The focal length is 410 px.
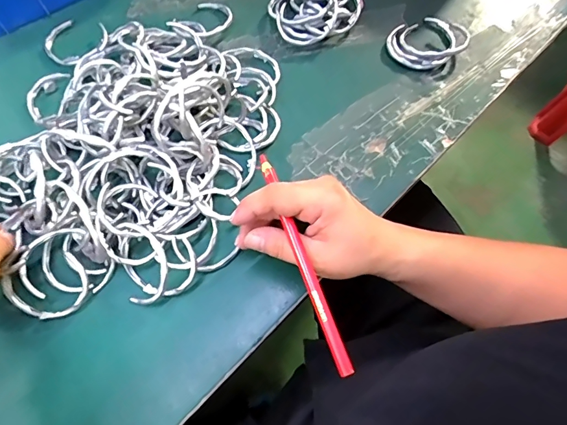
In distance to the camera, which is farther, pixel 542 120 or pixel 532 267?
pixel 542 120

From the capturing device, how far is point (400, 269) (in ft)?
1.010

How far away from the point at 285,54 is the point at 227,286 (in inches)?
9.84

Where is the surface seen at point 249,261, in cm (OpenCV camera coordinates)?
(-2.9, 4.1, 34.9)

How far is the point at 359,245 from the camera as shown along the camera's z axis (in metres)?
0.291

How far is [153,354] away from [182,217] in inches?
4.30

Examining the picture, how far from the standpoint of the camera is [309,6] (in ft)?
1.428

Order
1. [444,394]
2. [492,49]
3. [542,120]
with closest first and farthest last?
[444,394]
[492,49]
[542,120]

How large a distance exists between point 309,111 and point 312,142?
0.040 meters

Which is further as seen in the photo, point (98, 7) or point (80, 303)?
point (98, 7)

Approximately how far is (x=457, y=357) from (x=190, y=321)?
0.197 m

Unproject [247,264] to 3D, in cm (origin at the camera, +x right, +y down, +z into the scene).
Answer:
(-3.0, 4.3, 34.8)

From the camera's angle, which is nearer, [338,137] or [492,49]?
[338,137]

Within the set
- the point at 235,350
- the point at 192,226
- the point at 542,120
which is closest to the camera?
the point at 235,350

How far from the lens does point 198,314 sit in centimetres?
33.1

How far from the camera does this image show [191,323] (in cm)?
32.9

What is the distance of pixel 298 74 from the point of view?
0.417 meters

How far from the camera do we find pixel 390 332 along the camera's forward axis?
1.396ft

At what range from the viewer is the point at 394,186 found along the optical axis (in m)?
0.372

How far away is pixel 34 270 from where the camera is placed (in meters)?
0.331

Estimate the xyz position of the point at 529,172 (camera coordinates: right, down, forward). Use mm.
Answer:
(736, -121, 1238)

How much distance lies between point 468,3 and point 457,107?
14.0 cm

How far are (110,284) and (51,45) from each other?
0.272 metres
